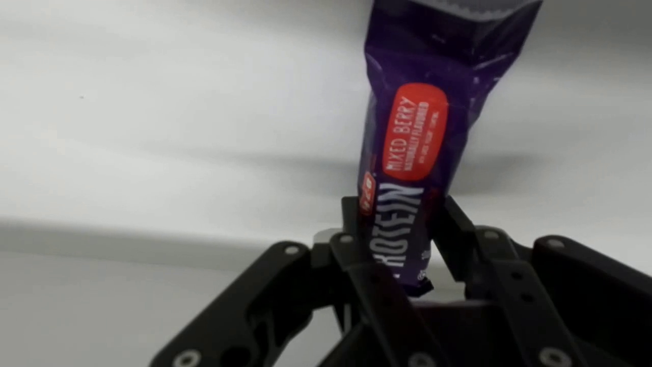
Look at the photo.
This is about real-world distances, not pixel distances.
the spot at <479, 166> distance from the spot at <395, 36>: 0.091 metres
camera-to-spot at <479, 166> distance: 0.174 metres
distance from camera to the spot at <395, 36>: 0.108 metres
